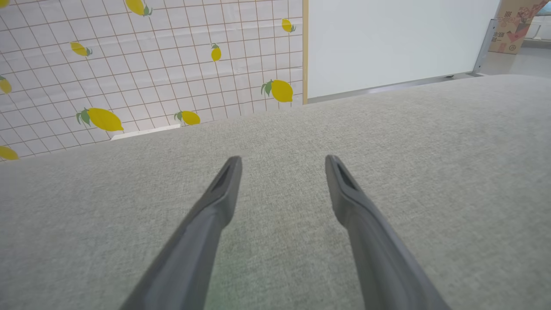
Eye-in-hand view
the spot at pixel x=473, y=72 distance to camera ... 1191 mm.
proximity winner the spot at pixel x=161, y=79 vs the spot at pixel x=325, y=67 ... The spot at pixel x=161, y=79.
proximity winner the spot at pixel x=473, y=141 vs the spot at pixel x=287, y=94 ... The spot at pixel x=473, y=141.
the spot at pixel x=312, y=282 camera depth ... 90 mm.
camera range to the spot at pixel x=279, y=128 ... 232 mm.
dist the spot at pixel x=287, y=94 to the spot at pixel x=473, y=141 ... 650 mm.
